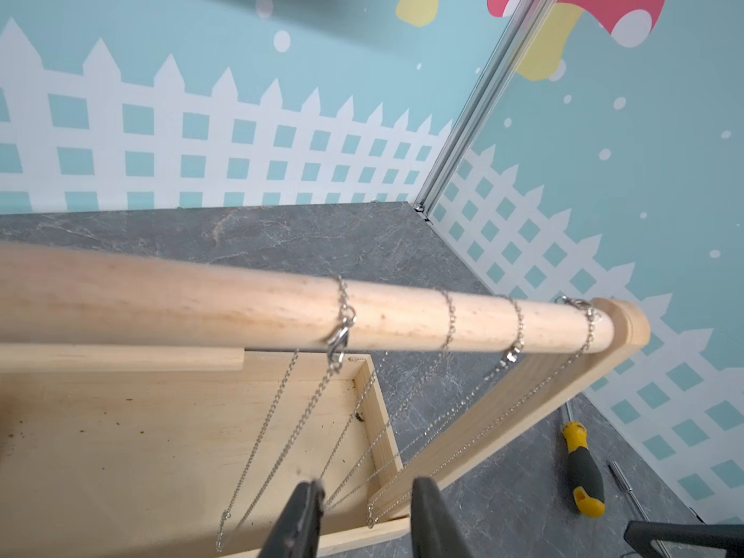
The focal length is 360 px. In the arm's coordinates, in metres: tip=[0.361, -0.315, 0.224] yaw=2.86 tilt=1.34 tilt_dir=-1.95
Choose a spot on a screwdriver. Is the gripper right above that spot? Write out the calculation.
Screwdriver: at (582, 469)
Spot straight below the gripper: below the picture
Gap right in the picture ≈ 0.344 m
Gap up in the picture ≈ 0.147 m
Picture right, in the arm's axes = (cos(yaw), sin(yaw)) = (cos(2.86), sin(2.86)) = (-0.961, 0.278)
Picture up, in the arm's axes = (-sin(yaw), cos(yaw)) = (-0.278, -0.961)
Move = gap right · picture right + gap up · picture up = 0.344 · (-0.961, 0.278) + 0.147 · (-0.278, -0.961) = (-0.371, -0.046) m
New position = tip + move = (0.361, -0.315) + (-0.371, -0.046) = (-0.010, -0.361) m
Length of the move = √((-0.371)² + (-0.046)²) = 0.374 m
Lined up (within 0.02 m)? 0.374 ≥ 0.02, so no
